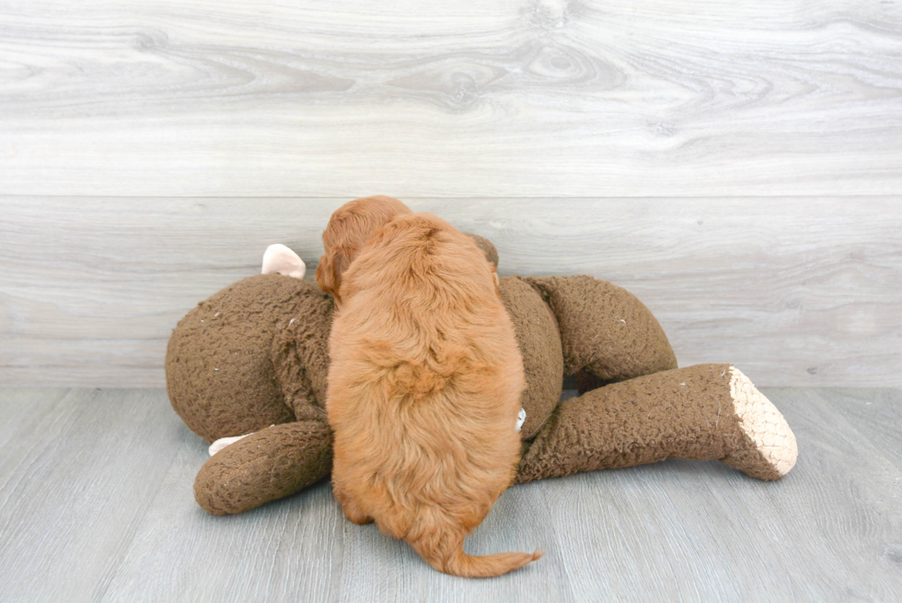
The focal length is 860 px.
Width across the brown teddy bear seen at (557,337), please. [centimeters] Return JSON.
=> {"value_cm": 29.8}
longest dimension the brown teddy bear seen at (557,337)
[centimeters] Return JSON.
=> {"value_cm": 73.9}
Tell me how far into the scene the fluffy puppy seen at (422,388) sits, measured from the camera. [centimeters] Return JSON.
=> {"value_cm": 85.8}
Tell me how long the fluffy puppy seen at (422,388) is, end to end. [centimeters] Return JSON.
=> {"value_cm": 36.7}
the fluffy puppy seen at (422,388), width
[centimeters] Return JSON.
=> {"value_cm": 20.0}
distance from camera to the brown teddy bear seen at (557,337)? [centimeters] Return JSON.
=> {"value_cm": 107.3}
